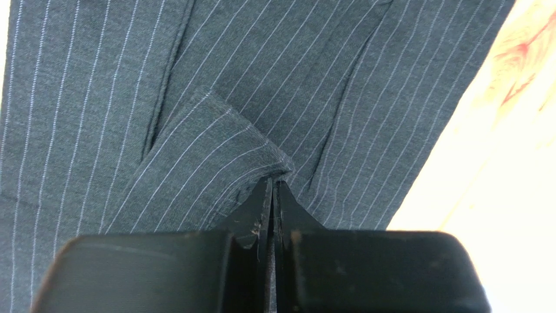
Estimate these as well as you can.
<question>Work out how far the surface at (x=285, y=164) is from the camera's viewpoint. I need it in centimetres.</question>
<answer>17.5 centimetres</answer>
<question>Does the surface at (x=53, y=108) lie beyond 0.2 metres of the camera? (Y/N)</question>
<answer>N</answer>
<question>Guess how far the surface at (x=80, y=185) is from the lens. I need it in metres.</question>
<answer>0.160 metres</answer>
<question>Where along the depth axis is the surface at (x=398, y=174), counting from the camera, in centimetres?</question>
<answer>22.6 centimetres</answer>
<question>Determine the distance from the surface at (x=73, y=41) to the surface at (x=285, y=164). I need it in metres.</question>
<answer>0.130 metres</answer>
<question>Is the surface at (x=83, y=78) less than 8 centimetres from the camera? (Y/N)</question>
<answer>N</answer>
